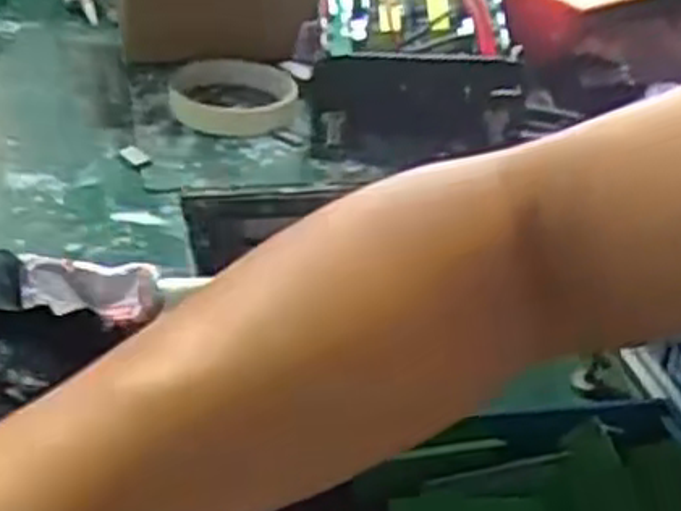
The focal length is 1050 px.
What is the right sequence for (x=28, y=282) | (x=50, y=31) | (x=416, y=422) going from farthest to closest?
(x=50, y=31), (x=28, y=282), (x=416, y=422)

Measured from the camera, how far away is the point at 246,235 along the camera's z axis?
63.6 centimetres

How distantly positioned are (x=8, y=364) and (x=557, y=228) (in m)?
0.232

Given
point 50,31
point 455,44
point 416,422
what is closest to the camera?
point 416,422

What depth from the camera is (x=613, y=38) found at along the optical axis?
2.657 ft

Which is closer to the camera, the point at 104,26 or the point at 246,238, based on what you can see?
the point at 246,238

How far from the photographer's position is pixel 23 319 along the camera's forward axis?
43.9cm

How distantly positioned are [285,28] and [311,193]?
0.165 meters

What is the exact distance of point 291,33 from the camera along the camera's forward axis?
0.743 metres

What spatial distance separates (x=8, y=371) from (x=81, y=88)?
32.9cm

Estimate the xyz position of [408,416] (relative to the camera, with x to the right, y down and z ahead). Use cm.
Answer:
(2.1, 5.0, 33.0)

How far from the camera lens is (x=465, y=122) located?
67.3 centimetres

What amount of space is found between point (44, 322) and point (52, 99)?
0.942ft

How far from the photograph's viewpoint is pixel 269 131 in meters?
0.671

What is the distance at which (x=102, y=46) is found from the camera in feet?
2.518

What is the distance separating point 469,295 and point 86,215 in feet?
1.024

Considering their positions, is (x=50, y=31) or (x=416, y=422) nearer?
(x=416, y=422)

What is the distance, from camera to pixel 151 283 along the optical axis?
1.546 ft

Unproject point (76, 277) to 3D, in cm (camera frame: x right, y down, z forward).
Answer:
(-12.2, 1.0, 47.8)

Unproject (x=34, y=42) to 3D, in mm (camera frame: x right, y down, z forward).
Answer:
(-230, -160, 770)

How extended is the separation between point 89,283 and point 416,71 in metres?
0.259

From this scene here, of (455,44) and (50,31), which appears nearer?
(455,44)

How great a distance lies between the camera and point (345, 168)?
65.1 centimetres
